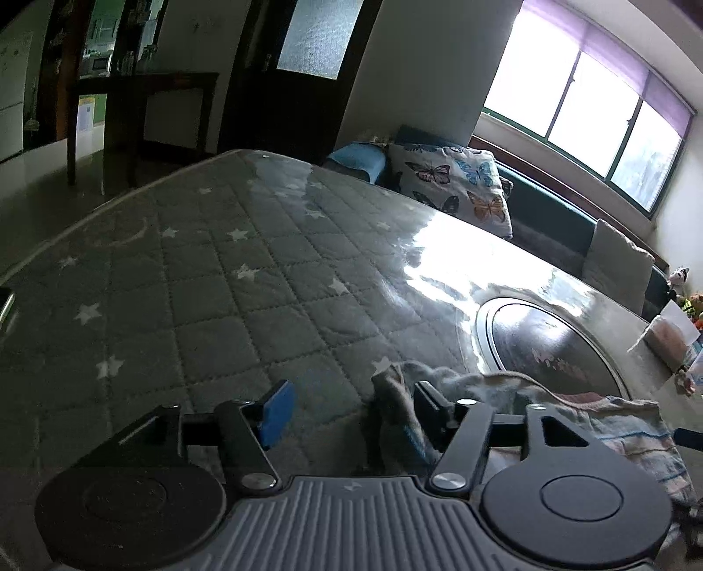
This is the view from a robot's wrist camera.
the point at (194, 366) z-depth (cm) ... 20
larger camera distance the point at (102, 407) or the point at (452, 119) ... point at (452, 119)
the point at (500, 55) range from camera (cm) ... 136
